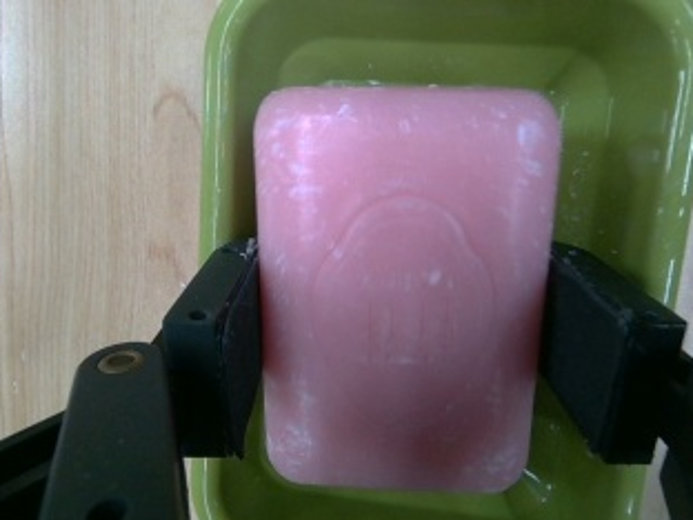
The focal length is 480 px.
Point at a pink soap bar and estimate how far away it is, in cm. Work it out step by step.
Location: (407, 285)
Opposite edges: (398, 488), (408, 88)
Apparent size = sqrt((408 - 398)**2 + (488 - 88)**2) = 400 px
True size ~ 6.8 cm
Distance from the camera = focal length * true size / apparent size = 480 * 6.8 / 400 = 8.2 cm
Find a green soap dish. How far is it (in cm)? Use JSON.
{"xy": [656, 143], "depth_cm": 8.8}
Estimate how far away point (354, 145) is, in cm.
7.2
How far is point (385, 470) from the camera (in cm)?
8.6
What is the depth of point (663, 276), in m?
0.090
